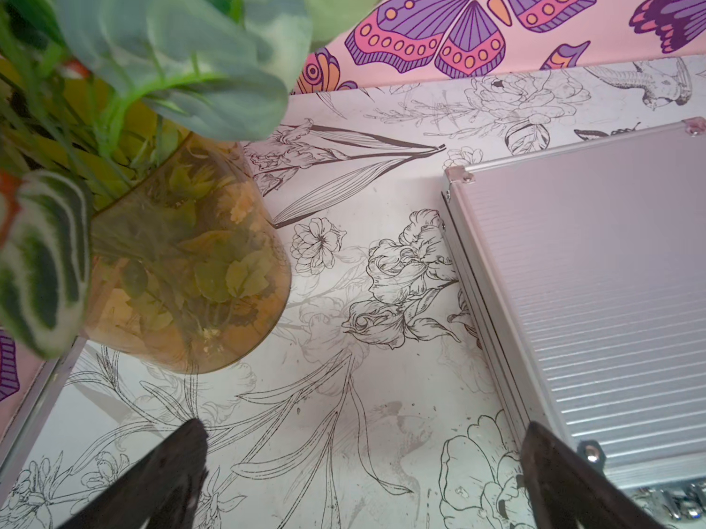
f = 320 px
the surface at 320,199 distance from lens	13.5 inches.
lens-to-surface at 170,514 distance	3.4 inches.
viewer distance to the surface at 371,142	15.1 inches.
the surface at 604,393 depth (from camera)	6.0 inches.
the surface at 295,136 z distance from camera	16.2 inches.
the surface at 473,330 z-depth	9.6 inches.
